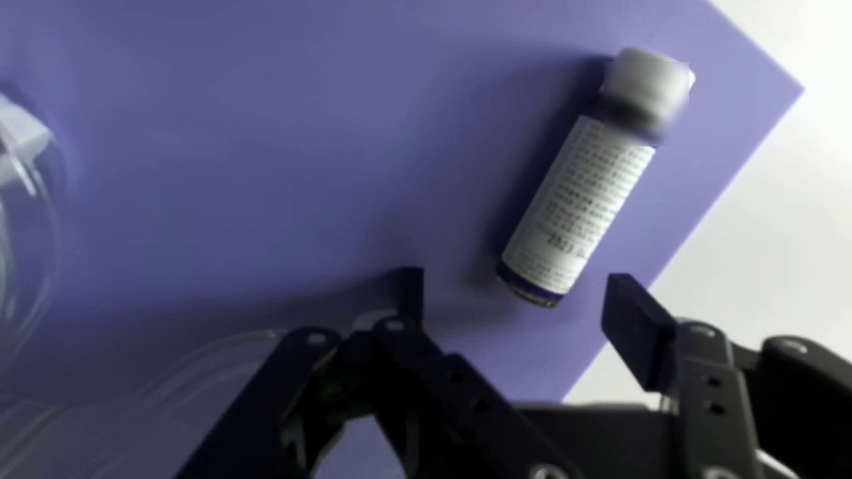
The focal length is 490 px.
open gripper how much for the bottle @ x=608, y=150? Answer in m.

The bottle @ x=608, y=150: about 0.024 m.

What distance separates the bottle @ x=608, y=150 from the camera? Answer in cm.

Looks like 14.4 cm.

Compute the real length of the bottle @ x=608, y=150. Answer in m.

My estimate is 0.082 m.

